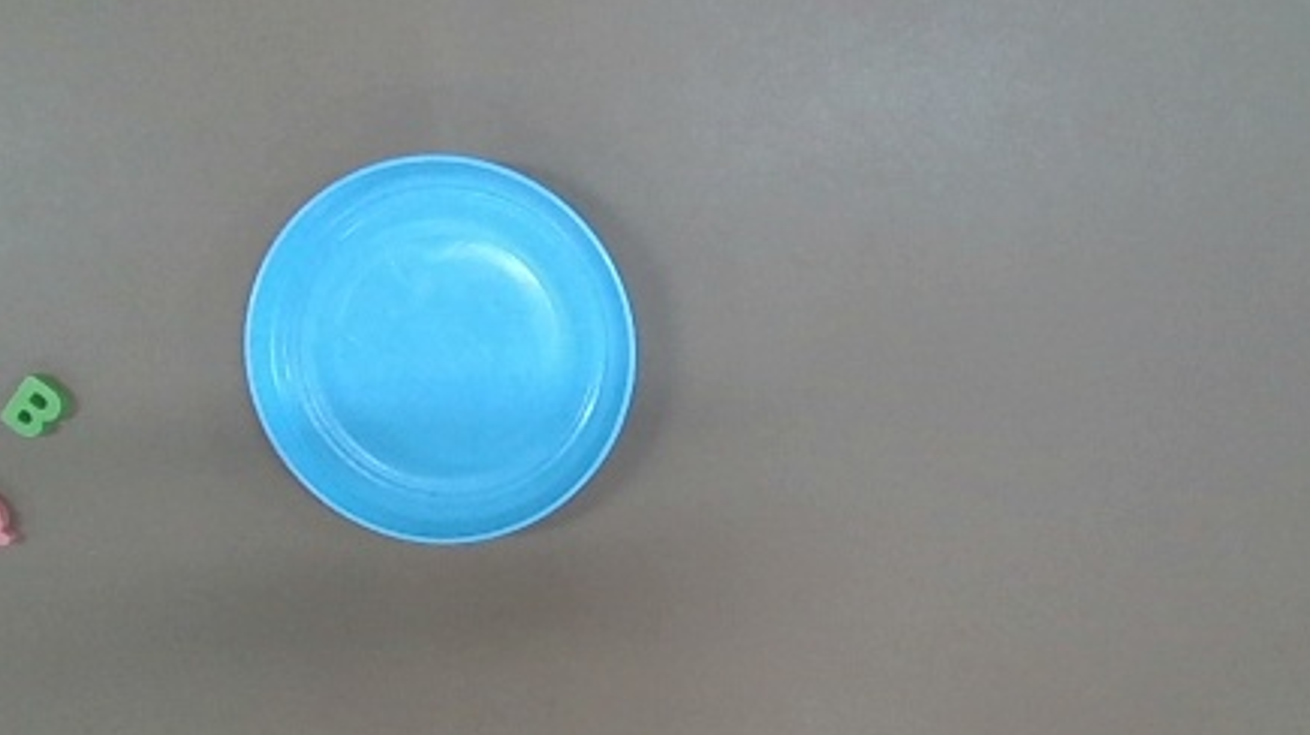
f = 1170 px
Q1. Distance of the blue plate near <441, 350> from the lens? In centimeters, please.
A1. Estimated at 61.1 cm.

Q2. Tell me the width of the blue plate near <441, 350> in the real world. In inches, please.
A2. My estimate is 7.8 in.

